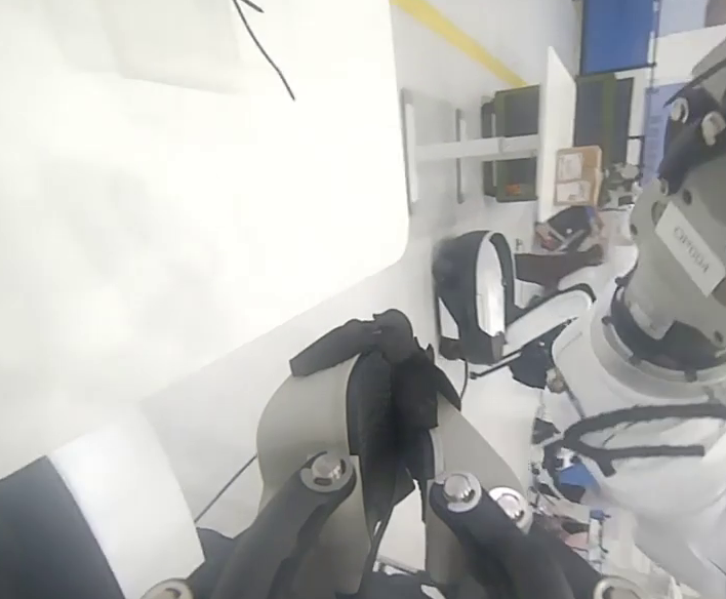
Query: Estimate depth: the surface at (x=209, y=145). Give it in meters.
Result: 0.310 m
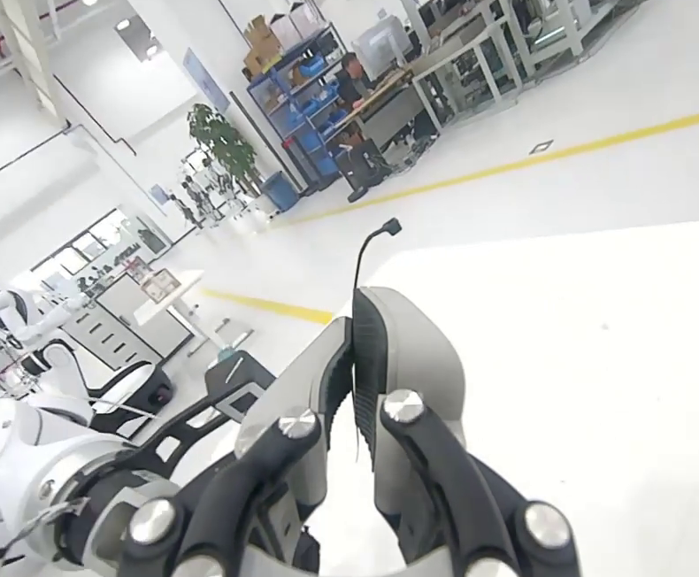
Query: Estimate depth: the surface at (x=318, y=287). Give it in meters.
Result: 2.976 m
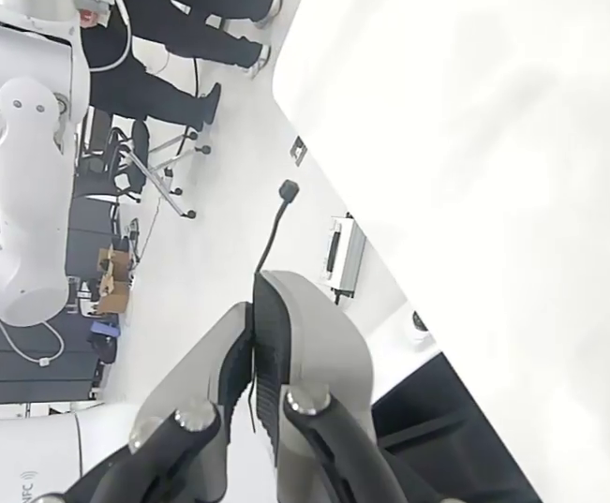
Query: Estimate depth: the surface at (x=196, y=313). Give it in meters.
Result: 2.783 m
